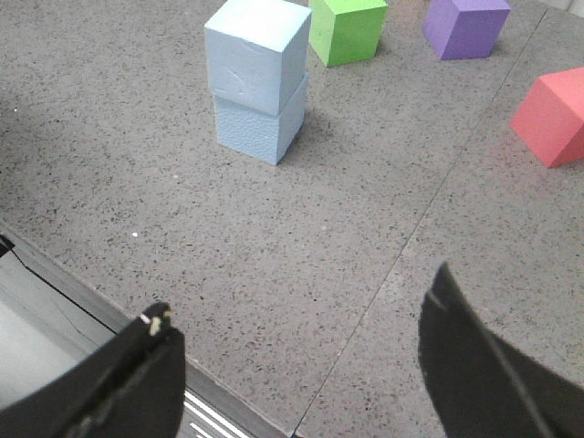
Straight-line distance, gripper fingertips to the green cube? Answer: 0.408 m.
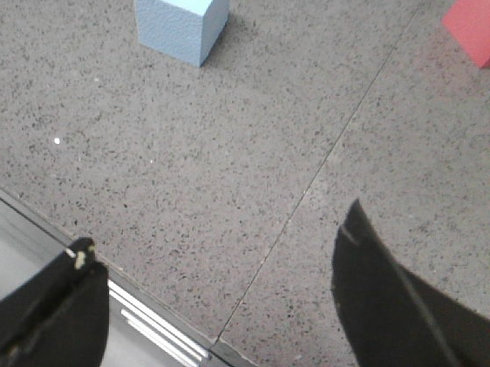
Straight-line distance, gripper fingertips to the red cube? Answer: 0.392 m.
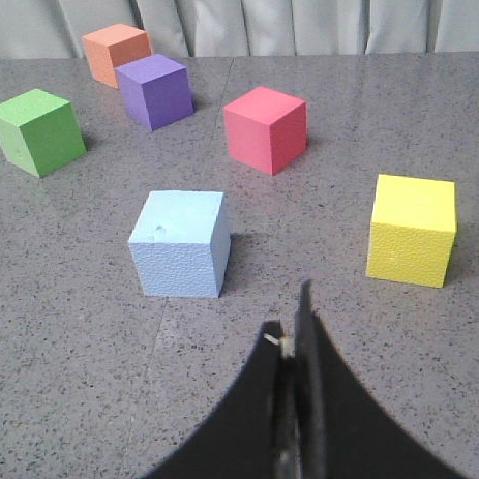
Straight-line distance, gripper fingertips to the yellow cube located at <414, 215>? Answer: 0.277 m.
